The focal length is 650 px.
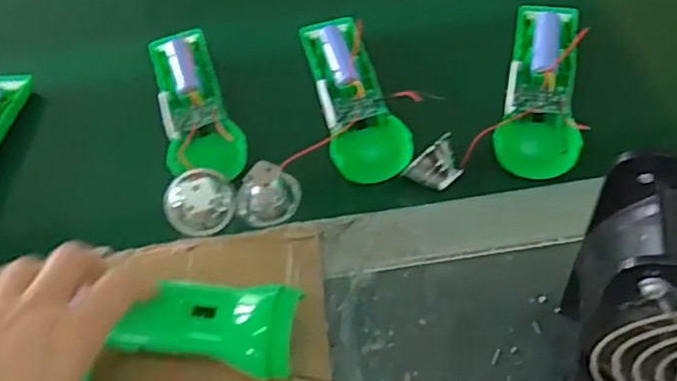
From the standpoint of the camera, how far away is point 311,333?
364 mm

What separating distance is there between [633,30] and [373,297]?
0.962 metres

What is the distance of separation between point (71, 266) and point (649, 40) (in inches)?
41.10

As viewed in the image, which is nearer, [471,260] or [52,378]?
[52,378]

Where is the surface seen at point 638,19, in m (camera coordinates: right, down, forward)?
(0.511, -0.291, 1.099)

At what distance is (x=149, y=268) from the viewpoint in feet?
1.289

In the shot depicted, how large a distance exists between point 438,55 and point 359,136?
2.521 ft

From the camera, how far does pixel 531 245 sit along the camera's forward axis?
38.9 cm

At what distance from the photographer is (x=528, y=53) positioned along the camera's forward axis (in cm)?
44.4

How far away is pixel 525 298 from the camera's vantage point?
371 mm

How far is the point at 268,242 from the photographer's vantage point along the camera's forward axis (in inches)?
15.85

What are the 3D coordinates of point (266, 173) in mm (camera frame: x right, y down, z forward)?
(-46, -11, 418)

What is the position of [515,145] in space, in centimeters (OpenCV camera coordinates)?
(11.3, -2.9, 41.5)

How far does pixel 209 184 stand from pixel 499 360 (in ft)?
0.655

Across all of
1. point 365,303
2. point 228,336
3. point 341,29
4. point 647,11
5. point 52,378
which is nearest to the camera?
point 52,378

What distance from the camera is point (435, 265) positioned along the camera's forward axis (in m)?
0.387

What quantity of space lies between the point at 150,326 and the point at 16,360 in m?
0.090

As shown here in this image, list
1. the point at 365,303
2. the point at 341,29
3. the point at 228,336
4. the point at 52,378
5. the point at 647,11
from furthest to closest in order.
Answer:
the point at 647,11 > the point at 341,29 > the point at 365,303 > the point at 228,336 > the point at 52,378

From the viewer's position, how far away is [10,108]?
1.603 feet

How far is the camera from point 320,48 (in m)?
0.477

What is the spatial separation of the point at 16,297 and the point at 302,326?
14.8 centimetres

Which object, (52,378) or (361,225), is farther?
(361,225)

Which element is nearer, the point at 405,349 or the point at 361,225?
the point at 405,349
